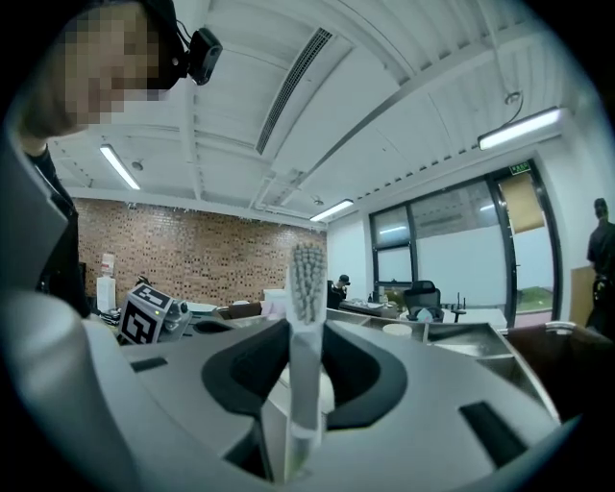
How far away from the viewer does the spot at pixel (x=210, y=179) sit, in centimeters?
Somewhere near 245.3 centimeters.
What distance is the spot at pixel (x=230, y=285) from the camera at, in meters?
Around 3.038 meters.
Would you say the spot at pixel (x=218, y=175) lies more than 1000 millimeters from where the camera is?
Yes.
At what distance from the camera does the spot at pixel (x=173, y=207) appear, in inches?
Depth: 101.1 inches.
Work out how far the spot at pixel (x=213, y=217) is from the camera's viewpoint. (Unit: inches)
About 120.0 inches from the camera.
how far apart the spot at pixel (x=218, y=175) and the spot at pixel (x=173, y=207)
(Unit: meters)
Estimated: 1.444 meters.
